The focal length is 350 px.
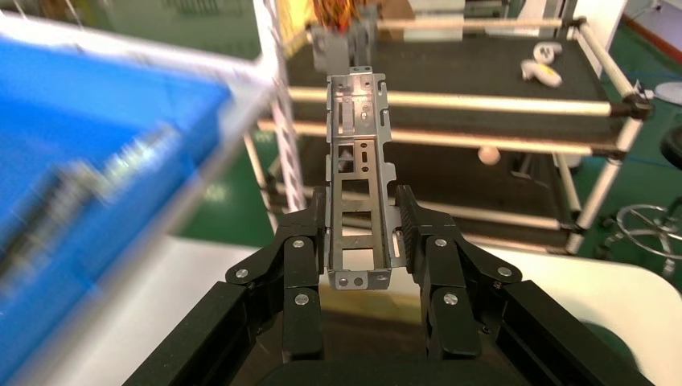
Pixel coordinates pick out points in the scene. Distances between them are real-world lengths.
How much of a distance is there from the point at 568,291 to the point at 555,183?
3.135ft

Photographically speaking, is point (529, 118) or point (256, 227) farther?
point (256, 227)

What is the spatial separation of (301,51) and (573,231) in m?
1.161

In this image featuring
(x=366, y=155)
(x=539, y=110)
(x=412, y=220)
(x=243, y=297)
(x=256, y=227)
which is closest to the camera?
(x=243, y=297)

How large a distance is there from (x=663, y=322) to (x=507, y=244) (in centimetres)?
64.3

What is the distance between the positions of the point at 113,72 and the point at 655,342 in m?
0.737

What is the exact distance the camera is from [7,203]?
0.294 m

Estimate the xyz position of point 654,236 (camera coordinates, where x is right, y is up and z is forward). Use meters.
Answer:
(1.424, -0.177, 1.581)

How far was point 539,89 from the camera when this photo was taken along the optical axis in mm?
1003

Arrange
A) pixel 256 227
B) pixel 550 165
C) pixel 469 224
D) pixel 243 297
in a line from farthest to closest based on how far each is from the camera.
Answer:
pixel 256 227 > pixel 550 165 > pixel 469 224 > pixel 243 297

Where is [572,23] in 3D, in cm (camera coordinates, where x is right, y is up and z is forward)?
(88.6, 66.8, 133.3)

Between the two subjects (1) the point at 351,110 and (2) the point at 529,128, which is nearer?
(1) the point at 351,110

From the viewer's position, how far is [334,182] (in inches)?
6.80

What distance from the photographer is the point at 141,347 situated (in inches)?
23.85

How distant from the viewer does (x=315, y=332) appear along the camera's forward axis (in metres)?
0.084

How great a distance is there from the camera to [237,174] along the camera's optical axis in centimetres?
197.8

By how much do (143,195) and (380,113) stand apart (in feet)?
0.558

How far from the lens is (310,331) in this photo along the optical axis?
8.5 centimetres

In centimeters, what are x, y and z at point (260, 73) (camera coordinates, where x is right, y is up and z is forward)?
(-11.4, 17.4, 49.2)

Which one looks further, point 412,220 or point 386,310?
point 386,310

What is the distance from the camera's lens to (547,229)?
115.4 cm

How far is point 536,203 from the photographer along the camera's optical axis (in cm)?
125.4

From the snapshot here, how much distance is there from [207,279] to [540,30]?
1.597 m
